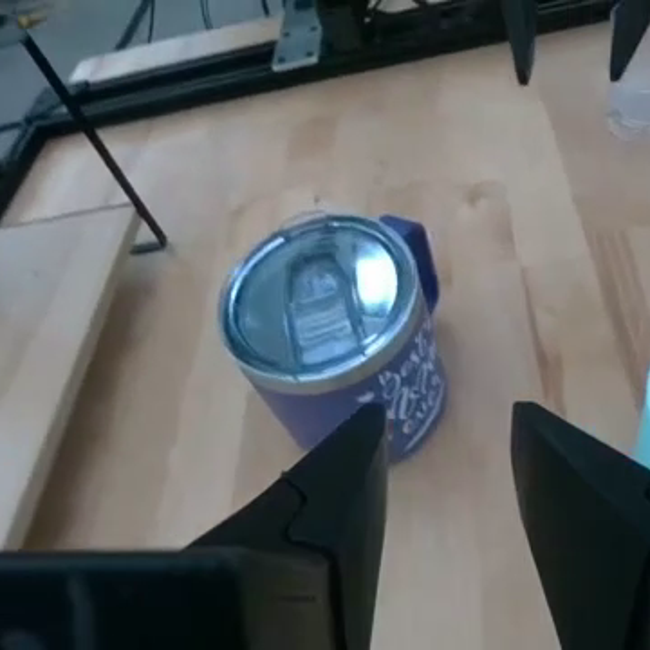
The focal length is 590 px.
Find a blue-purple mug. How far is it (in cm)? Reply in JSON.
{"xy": [340, 334], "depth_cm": 26.7}
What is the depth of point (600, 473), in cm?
7.5
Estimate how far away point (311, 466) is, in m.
0.08
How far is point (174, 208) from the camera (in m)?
0.53
